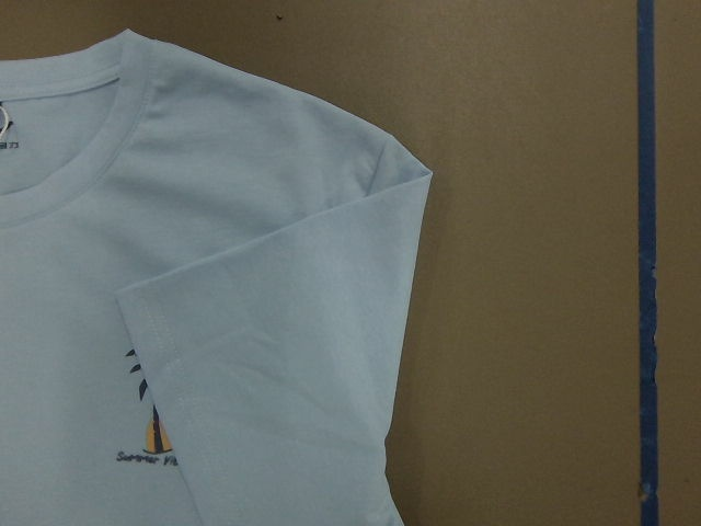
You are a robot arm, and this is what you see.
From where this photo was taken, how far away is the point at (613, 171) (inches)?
12 inches

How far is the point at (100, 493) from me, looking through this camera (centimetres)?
28 centimetres

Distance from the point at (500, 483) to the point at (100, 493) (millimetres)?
222 millimetres

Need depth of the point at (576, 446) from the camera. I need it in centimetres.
28 centimetres

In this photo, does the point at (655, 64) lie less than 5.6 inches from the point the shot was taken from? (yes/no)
No

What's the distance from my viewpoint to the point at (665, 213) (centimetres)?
29 centimetres

